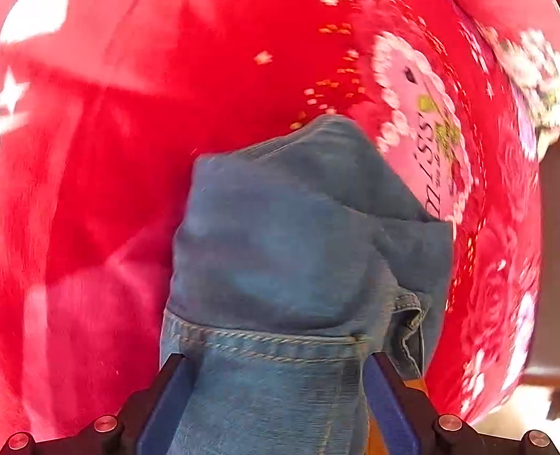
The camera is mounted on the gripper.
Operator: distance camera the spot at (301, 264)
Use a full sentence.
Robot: The camera is separated from the spot at (301, 264) by 111 millimeters.
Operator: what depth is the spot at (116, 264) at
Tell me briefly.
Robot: The camera depth at the spot at (116, 264) is 115 millimeters.
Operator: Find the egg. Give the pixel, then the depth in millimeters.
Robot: I can't tell, because I don't see any egg.
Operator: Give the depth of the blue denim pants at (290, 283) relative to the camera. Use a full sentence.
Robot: The blue denim pants at (290, 283) sit 110 millimeters from the camera.
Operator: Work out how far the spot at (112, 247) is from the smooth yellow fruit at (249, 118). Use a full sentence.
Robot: I don't see any smooth yellow fruit in this image.
